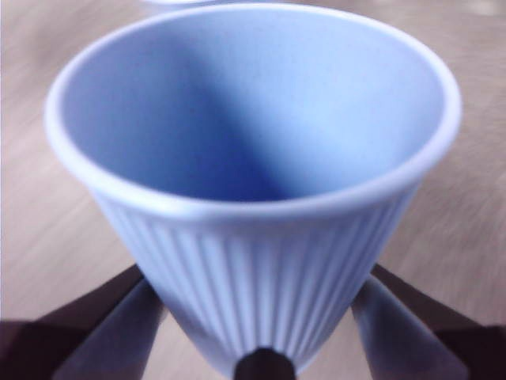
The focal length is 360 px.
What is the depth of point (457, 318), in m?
0.085
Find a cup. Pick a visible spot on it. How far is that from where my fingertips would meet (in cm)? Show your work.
Where the fingertips would meet: pixel (259, 257), depth ≈ 13.4 cm
Cup: pixel (261, 206), depth ≈ 5.3 cm
Forward = object depth − fingertip depth = 5.3 − 13.4 = -8.1 cm
Right of the fingertips ≈ 0.0 cm
Down from the fingertips ≈ -2.3 cm
Straight-line distance = √(forward² + right² + down²) = √((-8.1)² + 0.0² + (-2.3)²) = 8.4 cm
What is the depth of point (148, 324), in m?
0.107
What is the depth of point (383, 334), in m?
0.100
